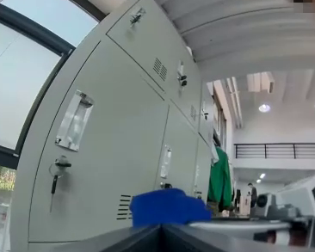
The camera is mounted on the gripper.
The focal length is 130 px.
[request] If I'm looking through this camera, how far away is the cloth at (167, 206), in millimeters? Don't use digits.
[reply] ninety-six millimetres
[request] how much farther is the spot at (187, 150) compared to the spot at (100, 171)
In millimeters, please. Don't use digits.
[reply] three hundred seventeen millimetres
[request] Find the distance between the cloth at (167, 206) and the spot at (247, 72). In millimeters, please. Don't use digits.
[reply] two thousand thirty-two millimetres
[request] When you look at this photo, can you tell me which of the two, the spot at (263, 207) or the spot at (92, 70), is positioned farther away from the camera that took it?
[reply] the spot at (92, 70)
